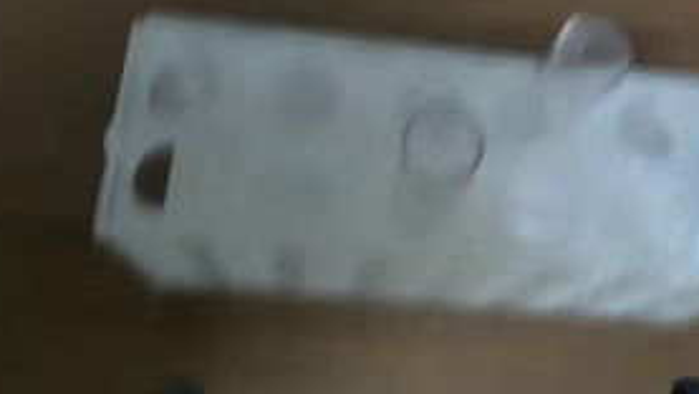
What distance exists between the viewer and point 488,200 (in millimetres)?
206

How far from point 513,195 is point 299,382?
11.0cm

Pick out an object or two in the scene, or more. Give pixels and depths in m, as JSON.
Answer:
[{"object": "white test tube rack", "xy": [460, 178], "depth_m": 0.205}]

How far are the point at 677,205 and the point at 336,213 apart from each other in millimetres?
88

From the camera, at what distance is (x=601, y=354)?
284mm

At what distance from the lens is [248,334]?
27.9 cm

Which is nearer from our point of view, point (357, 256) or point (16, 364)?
point (357, 256)

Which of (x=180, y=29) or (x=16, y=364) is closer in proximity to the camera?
(x=180, y=29)

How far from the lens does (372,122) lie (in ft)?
0.674

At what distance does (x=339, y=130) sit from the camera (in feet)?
0.672

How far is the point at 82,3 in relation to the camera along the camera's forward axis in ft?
1.002

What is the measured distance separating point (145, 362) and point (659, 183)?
0.171 m

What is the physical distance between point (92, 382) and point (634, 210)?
0.580 feet

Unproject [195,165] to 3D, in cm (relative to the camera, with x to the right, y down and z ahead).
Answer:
(-3.6, -0.8, 20.2)

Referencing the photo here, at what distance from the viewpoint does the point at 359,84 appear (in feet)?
0.678

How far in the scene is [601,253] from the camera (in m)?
0.207

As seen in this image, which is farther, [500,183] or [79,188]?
[79,188]

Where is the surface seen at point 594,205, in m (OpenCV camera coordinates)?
(0.063, 0.002, 0.205)
